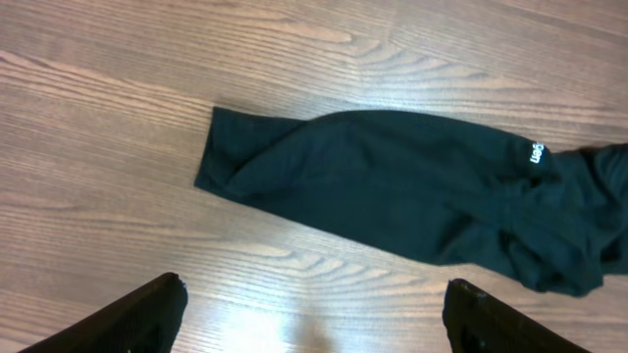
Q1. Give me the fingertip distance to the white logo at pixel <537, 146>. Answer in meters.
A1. Looks like 0.423 m.

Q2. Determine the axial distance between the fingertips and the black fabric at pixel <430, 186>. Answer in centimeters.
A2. 29.7 cm ahead.

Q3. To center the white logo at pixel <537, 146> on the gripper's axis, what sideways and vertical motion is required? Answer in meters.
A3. To line the gripper up with the white logo at pixel <537, 146> in its own frame, it should move 0.281 m to the right and 0.069 m down.

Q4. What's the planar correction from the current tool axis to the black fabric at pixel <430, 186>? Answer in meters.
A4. It's 0.149 m to the right and 0.121 m down.

